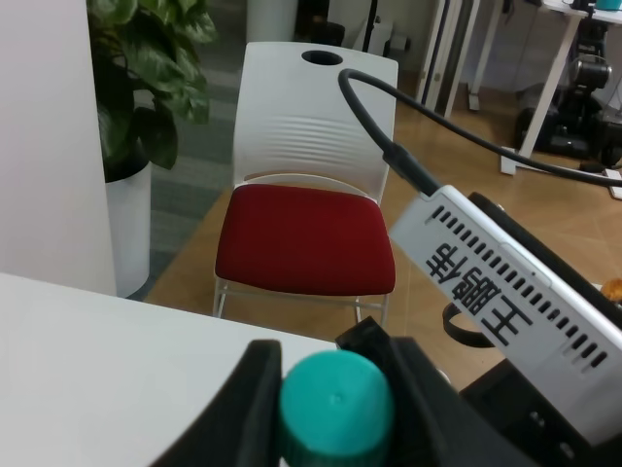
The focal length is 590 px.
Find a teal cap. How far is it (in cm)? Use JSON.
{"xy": [335, 407], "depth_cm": 10.1}
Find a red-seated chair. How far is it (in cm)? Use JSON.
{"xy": [307, 233], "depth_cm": 128.5}
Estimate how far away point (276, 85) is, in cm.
135.6
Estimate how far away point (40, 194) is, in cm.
79.6
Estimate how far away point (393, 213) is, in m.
2.27
